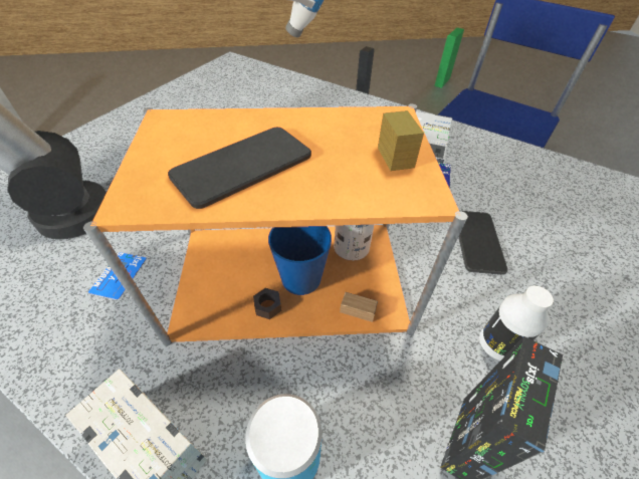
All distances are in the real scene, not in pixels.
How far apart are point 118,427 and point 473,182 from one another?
29.15 inches

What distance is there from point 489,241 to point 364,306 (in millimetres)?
285

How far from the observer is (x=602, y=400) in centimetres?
48.3

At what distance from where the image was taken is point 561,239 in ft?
2.20

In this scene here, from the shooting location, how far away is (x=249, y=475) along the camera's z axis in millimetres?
420

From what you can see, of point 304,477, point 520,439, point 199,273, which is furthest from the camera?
point 199,273

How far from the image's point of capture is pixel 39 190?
57.6 cm

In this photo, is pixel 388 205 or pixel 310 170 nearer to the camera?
pixel 388 205

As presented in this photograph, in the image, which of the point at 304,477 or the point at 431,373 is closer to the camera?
the point at 304,477

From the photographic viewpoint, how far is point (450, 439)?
1.456 ft

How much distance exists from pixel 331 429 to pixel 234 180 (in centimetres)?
32.4

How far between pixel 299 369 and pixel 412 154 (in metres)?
0.32

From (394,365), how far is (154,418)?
30.6 centimetres

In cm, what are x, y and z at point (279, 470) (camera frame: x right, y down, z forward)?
(-3.6, 20.9, 33.0)

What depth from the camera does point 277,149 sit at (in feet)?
1.35

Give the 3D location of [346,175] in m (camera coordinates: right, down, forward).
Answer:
(0.029, -0.070, 0.397)

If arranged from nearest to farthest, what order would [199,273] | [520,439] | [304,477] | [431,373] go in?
[520,439] → [304,477] → [431,373] → [199,273]

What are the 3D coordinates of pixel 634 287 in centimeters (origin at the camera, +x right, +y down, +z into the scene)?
(52.1, 8.0, 60.3)

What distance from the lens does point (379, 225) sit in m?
0.67

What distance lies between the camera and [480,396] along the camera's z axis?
1.309 ft

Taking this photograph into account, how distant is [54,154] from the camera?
585 millimetres

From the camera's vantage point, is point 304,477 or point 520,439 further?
point 304,477

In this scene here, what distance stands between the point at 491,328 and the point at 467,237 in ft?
0.68
